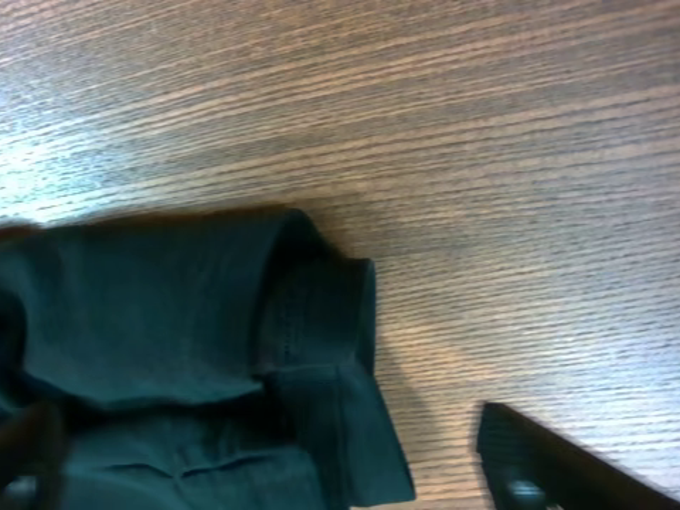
How far does the TCP still need to travel forward to reach the level of the garment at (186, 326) in m? Use a full sentence. Projected onto the approach axis, the distance from the fingertips to the garment comes to 0.06 m.
Must the jaws be moved left so they line up with the garment? Return a boolean. true
